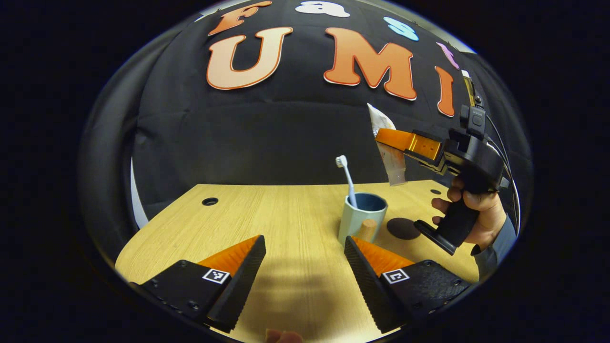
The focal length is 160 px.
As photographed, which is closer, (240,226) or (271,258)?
(271,258)

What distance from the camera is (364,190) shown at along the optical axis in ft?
1.792

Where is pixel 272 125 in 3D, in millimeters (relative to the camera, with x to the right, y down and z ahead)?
(-104, -184, 465)

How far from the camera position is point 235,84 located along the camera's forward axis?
0.379 m

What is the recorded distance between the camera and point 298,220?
1.199 feet

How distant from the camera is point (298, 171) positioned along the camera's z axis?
1.815 feet

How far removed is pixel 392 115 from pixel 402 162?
1.266 ft

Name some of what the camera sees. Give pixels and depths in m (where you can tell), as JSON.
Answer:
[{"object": "toothbrush", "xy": [347, 178]}, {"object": "counter", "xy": [267, 214], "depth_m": 0.388}, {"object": "cup", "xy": [360, 216], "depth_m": 0.231}, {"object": "coaster", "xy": [403, 227], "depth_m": 0.308}]

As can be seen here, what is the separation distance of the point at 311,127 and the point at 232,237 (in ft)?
1.408

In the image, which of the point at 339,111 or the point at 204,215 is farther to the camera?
the point at 339,111

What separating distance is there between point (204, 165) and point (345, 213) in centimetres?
54.4

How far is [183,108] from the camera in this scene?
1.270 ft

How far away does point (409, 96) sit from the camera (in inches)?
16.58

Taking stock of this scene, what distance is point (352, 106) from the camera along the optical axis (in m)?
0.449

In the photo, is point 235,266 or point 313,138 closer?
point 235,266

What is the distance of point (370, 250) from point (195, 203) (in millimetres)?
519

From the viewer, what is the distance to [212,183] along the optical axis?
551 millimetres

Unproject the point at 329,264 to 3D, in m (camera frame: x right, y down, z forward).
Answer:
(0.045, 0.182, 0.228)
